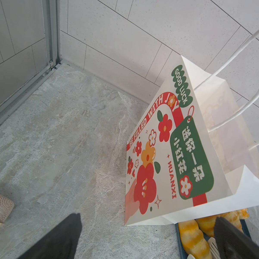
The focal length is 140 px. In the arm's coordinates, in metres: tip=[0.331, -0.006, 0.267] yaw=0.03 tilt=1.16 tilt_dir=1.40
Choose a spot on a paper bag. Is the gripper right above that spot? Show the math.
Paper bag: pixel (172, 157)
Going straight down, the gripper lands at: (88, 245)
Gap right in the picture ≈ 0.068 m
Gap up in the picture ≈ 0.090 m
Picture right, in the arm's axes = (cos(yaw), sin(yaw)) = (cos(0.03), sin(0.03)) = (1.000, 0.030)
Picture up, in the arm's axes = (-sin(yaw), cos(yaw)) = (-0.030, 1.000)
Move = gap right · picture right + gap up · picture up = 0.068 · (1.000, 0.030) + 0.090 · (-0.030, 1.000) = (0.065, 0.092) m
Goal = tip + move = (0.331, -0.006) + (0.065, 0.092) = (0.396, 0.086) m
Length of the move = √(0.065² + 0.092²) = 0.113 m
Lined up (within 0.02 m)? 0.113 ≥ 0.02, so no
